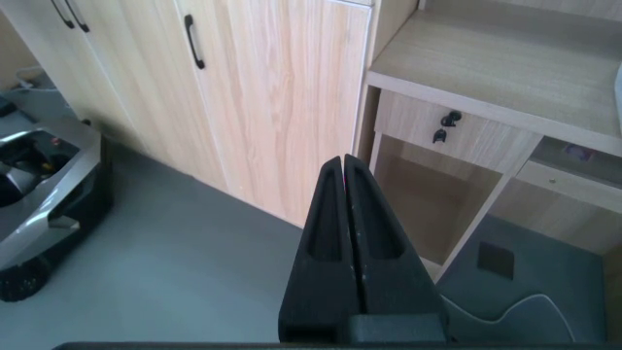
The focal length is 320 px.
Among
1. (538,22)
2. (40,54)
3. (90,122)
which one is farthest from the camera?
(90,122)

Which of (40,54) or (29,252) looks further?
(40,54)

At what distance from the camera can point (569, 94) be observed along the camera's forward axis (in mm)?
559

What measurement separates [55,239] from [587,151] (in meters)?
1.368

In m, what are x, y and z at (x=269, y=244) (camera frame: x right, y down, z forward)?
(-0.145, 0.192, 1.075)

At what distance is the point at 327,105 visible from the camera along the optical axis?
68.8 cm

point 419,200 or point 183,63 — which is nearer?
point 183,63

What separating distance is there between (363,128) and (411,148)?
475 millimetres

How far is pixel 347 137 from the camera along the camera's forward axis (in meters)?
0.723

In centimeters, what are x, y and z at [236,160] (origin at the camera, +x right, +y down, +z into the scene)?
(-23.1, -7.7, 97.2)

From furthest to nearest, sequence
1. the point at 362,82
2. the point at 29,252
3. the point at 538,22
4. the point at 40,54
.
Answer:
the point at 40,54
the point at 29,252
the point at 538,22
the point at 362,82

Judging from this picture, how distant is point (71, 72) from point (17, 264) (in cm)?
61.2

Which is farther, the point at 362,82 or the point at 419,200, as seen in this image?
the point at 419,200

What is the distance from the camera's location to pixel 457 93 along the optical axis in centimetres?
55.4

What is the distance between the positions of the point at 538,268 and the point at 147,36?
1339mm

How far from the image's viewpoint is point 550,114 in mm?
525

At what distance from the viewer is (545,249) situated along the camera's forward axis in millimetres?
1112

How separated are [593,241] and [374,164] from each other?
0.876 meters

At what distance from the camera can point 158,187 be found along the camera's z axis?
119.7 cm

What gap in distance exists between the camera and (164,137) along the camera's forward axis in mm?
1068

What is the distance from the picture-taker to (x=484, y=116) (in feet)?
1.818

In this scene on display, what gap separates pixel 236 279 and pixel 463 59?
33.16 inches

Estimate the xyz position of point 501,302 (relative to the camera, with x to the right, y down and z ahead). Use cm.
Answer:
(58.2, 35.7, 101.3)
